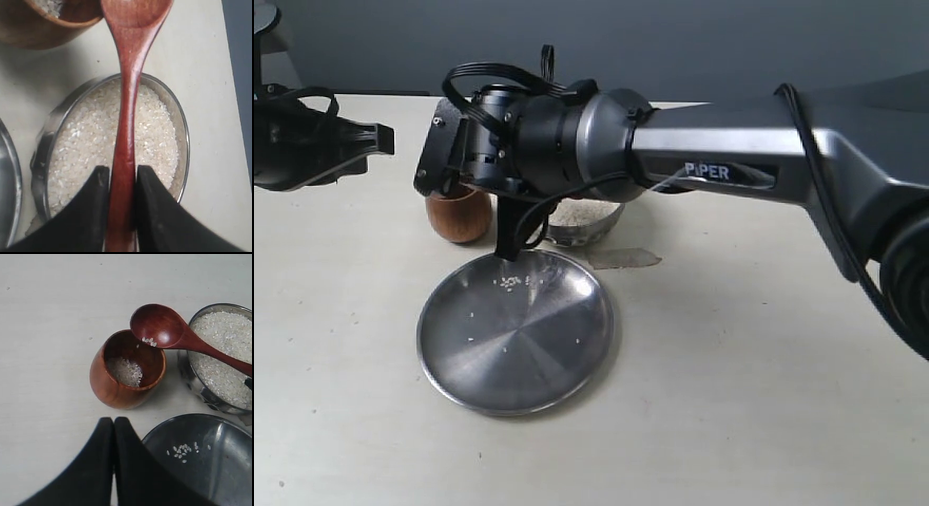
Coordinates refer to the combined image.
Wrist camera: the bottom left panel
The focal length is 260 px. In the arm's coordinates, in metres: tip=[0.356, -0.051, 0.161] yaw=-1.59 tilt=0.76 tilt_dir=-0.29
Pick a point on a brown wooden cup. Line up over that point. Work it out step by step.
Brown wooden cup: at (106, 386)
Where the gripper would land: (71, 454)
Gap right in the picture ≈ 0.024 m
Gap up in the picture ≈ 0.059 m
Picture right, in the arm's axes = (cos(yaw), sin(yaw)) = (cos(-1.59), sin(-1.59)) = (-0.019, -1.000)
Picture up, in the arm's axes = (-sin(yaw), cos(yaw)) = (1.000, -0.019)
Move = gap right · picture right + gap up · picture up = 0.024 · (-0.019, -1.000) + 0.059 · (1.000, -0.019) = (0.059, -0.025) m
Target = tip + move = (0.356, -0.051) + (0.059, -0.025) = (0.415, -0.076) m
Length of the move = √(0.059² + (-0.025)²) = 0.064 m
Already lined up (within 0.02 m)? 0.064 ≥ 0.02, so no
